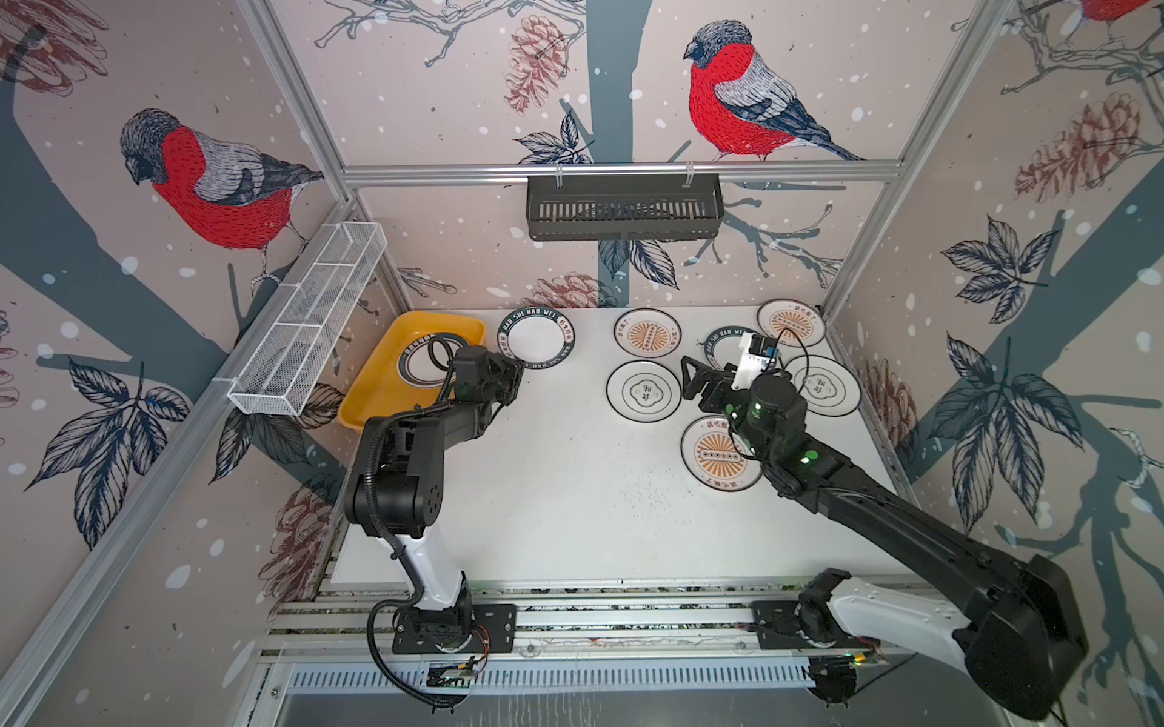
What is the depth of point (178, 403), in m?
0.602
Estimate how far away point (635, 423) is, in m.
0.990
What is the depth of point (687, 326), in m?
1.189
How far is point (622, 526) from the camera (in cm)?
87.4
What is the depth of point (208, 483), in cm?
64.6
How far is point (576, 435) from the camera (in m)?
0.984
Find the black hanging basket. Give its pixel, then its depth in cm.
(589, 211), 107.2 cm
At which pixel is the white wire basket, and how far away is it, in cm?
(288, 355), 73.5 cm
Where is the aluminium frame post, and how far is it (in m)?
(366, 212), 1.012 m
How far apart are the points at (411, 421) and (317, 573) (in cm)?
54.4
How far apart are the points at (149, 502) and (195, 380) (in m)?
0.182
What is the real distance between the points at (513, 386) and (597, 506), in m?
0.296
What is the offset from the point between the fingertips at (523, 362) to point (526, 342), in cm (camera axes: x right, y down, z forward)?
0.1, -4.6, 3.7
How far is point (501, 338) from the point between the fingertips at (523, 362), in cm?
8.1
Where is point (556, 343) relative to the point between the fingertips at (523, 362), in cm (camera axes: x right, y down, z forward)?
7.0, -4.3, 3.6
